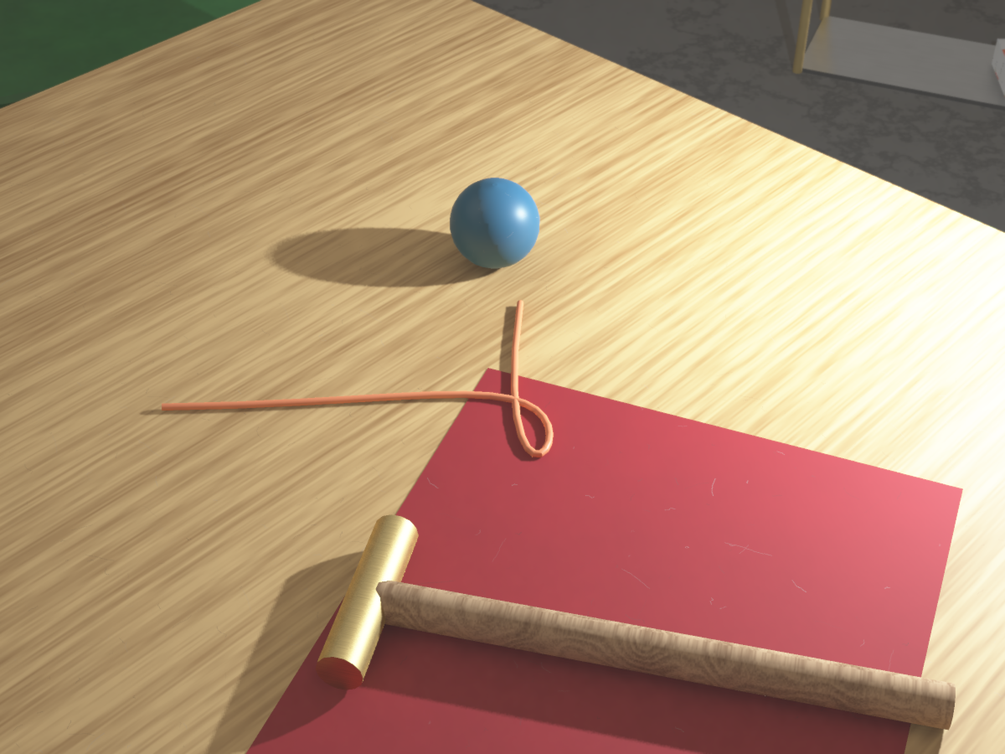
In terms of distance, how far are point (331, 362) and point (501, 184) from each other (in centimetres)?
18.2

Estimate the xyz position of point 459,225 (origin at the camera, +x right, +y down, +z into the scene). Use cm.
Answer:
(-3.1, -10.9, 109.0)

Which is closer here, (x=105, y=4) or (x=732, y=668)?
(x=732, y=668)

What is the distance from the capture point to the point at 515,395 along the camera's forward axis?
1004 millimetres

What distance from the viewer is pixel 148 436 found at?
978 mm

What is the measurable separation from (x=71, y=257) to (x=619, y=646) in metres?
0.552

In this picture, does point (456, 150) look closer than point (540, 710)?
No

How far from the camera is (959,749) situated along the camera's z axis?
31.26 inches

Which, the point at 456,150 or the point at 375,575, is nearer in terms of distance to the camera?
the point at 375,575

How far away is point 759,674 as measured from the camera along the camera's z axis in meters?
0.804

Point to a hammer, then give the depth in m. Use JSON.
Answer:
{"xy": [600, 642], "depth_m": 0.818}

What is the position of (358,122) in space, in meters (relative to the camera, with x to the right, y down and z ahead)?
(-0.123, -0.217, 1.286)

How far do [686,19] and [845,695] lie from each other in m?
2.176

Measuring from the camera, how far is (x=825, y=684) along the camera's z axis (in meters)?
0.798

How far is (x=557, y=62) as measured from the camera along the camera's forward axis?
1371 millimetres

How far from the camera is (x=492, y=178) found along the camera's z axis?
1099mm

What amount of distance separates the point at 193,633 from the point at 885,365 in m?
0.502

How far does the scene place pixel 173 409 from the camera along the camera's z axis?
39.14 inches
